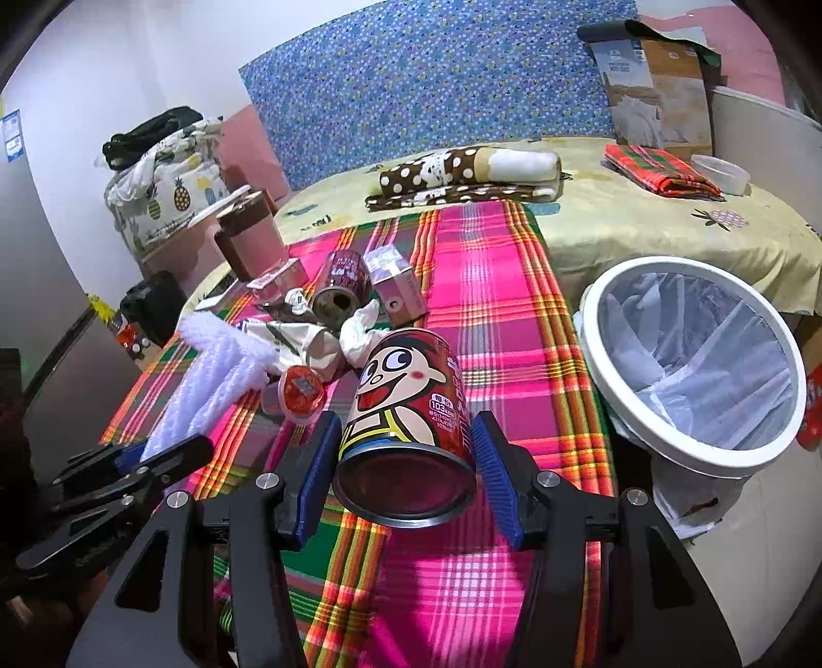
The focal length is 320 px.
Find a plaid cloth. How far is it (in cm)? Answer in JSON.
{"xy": [649, 174], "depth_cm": 51.9}
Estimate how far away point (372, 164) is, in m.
1.319
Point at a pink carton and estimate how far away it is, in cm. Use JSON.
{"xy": [395, 281], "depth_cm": 25.7}
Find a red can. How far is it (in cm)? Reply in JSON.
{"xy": [406, 471], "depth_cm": 9.6}
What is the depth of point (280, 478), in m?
0.075
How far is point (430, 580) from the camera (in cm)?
12.5
